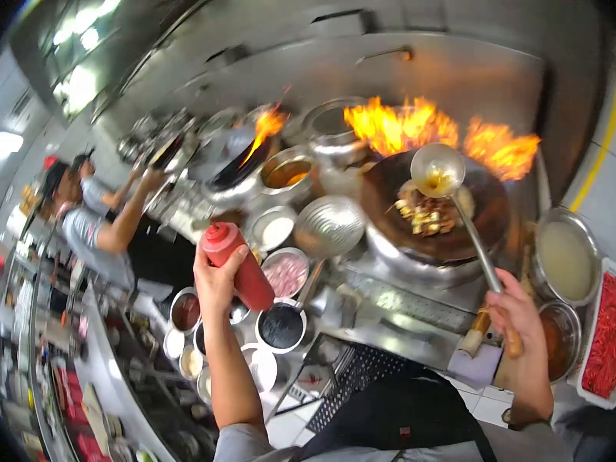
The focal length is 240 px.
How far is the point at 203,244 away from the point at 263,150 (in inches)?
35.00

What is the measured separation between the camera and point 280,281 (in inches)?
29.34

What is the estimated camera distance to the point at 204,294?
35.1 cm

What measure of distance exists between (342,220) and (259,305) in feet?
1.511

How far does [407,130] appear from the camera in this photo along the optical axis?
73.1 centimetres

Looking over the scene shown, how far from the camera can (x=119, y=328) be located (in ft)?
4.591

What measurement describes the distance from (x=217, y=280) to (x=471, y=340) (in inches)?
22.46

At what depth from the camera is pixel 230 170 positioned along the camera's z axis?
118.7 centimetres

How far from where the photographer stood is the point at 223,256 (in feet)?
1.218

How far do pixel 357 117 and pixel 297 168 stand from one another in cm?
33.2

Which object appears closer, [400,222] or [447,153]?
[447,153]

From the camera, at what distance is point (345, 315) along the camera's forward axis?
2.009 ft

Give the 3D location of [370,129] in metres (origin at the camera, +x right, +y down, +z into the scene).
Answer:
(0.217, -0.356, 0.755)

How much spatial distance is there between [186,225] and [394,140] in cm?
103.6

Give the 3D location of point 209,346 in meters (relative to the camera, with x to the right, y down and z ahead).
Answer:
(-0.163, 0.188, 0.333)

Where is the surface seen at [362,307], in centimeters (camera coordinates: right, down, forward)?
(15.6, 22.0, 64.4)

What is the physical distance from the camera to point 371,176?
0.743m

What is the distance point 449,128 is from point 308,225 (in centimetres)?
63.9

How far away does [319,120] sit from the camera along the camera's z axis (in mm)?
1084
